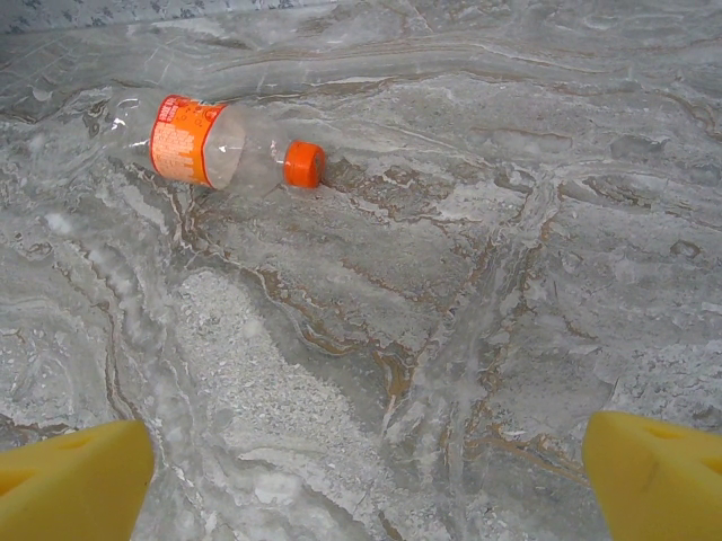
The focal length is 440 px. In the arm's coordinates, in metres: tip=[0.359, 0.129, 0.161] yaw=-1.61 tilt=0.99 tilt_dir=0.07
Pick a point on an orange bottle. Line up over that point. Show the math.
Orange bottle: pixel (220, 144)
Going straight down, the gripper lands at: (419, 490)
Gap right in the picture ≈ -0.109 m
Gap up in the picture ≈ 0.202 m
Picture right, in the arm's axes = (cos(yaw), sin(yaw)) = (cos(-1.61), sin(-1.61)) = (-0.039, -0.999)
Picture up, in the arm's axes = (-sin(yaw), cos(yaw)) = (0.999, -0.039)
Move = gap right × picture right + gap up × picture up = -0.109 × (-0.039, -0.999) + 0.202 × (0.999, -0.039) = (0.206, 0.101) m
Target = tip + move = (0.359, 0.129) + (0.206, 0.101) = (0.565, 0.230) m
Length of the move = √(0.206² + 0.101²) = 0.229 m
Lined up to begin with (within 0.02 m)? 0.229 ≥ 0.02, so no
